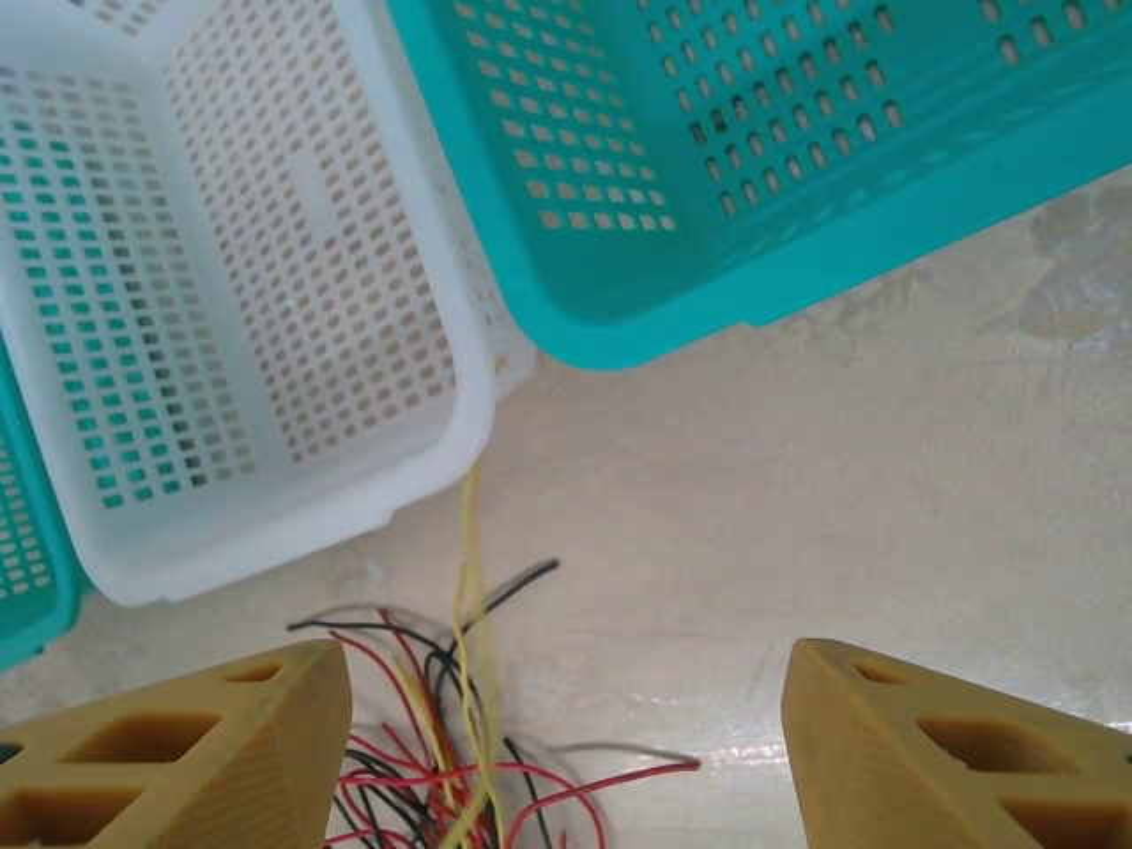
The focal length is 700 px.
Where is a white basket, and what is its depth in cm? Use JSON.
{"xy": [260, 336], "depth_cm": 40.1}
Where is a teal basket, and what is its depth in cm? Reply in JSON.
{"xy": [681, 168], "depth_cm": 27.6}
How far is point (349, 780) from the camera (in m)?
0.413
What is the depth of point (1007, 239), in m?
0.231
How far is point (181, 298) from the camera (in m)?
0.411
